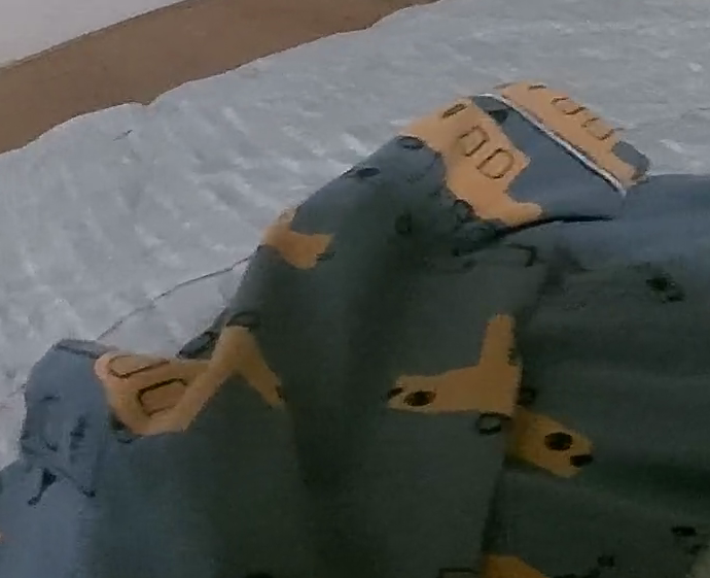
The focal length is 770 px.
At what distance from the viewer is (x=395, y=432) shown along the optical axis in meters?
0.199

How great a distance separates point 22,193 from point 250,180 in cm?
15.9

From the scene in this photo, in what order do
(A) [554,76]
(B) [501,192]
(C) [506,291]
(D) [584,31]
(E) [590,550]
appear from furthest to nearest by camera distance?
(D) [584,31] → (A) [554,76] → (B) [501,192] → (C) [506,291] → (E) [590,550]

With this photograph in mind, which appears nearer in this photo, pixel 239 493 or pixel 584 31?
pixel 239 493

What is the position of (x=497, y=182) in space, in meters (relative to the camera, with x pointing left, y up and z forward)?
(-0.055, 0.042, 0.296)

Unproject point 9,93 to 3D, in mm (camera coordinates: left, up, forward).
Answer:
(486, 289, 979)

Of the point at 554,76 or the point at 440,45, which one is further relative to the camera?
the point at 440,45

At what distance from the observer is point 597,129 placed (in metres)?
0.318

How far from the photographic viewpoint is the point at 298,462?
0.612 feet

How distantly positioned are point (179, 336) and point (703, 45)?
0.414 metres

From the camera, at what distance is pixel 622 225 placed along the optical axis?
28.6cm

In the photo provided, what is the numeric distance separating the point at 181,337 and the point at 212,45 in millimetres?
733

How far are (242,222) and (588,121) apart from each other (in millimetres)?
164

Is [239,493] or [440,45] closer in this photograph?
[239,493]

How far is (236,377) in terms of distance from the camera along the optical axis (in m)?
0.199

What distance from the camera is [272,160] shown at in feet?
1.341

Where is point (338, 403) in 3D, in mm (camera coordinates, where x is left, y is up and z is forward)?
(5, -31, 204)

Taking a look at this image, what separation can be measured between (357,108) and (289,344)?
27.3 cm

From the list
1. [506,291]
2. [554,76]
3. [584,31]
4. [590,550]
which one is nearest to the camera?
[590,550]

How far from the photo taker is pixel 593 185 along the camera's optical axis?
298mm

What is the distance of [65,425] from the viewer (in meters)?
0.221

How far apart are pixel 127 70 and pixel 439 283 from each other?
787mm

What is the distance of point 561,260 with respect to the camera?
266 millimetres
